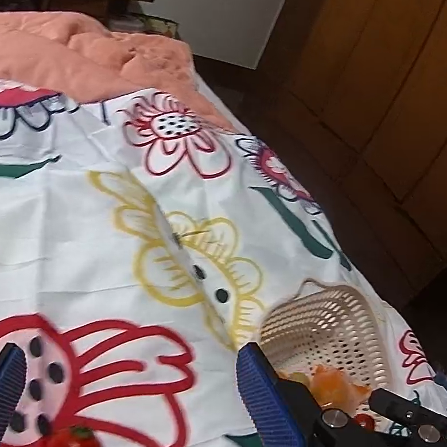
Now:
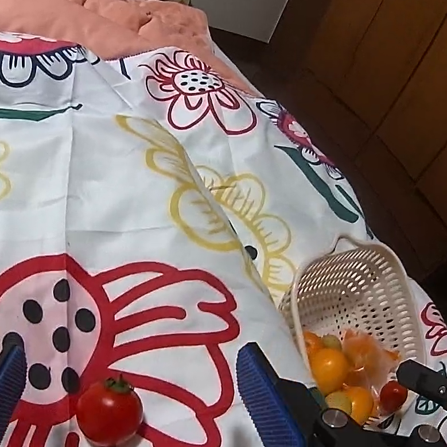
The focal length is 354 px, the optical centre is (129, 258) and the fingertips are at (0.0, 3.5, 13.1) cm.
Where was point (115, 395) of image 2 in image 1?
[79, 440]
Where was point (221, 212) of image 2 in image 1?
[187, 264]
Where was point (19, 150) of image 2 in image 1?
out of view
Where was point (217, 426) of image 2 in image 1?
out of view
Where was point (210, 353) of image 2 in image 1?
[167, 401]
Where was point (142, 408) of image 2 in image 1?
out of view
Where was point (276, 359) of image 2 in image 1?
[230, 405]
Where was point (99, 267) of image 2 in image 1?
[69, 325]
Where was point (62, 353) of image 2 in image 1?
[36, 402]
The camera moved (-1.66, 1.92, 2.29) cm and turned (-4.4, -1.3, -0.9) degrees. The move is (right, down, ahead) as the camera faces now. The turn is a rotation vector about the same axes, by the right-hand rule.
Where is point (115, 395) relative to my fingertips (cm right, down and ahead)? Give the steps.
Match in image 1: (79, 440)
Lens distortion: too large to triangulate
Depth ≈ 14.3 cm
Right of the camera ≈ -0.6 cm
Down from the camera ≈ 5.9 cm
From the fingertips = (right, down, depth) − fingertips = (-0.6, 5.9, 14.3) − (0.0, 3.5, 13.1) = (-0.6, 2.4, 1.2) cm
Between the fingers? no
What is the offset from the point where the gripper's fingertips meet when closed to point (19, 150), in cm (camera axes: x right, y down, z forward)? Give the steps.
Match in image 1: out of view, so can't triangulate
Depth ≈ 22.6 cm
Right of the camera ≈ -7.5 cm
Down from the camera ≈ -7.4 cm
From the fingertips = (right, down, depth) − fingertips = (-7.5, -7.4, 22.6) − (0.0, 3.5, 13.1) = (-7.5, -10.9, 9.5) cm
Between the fingers? no
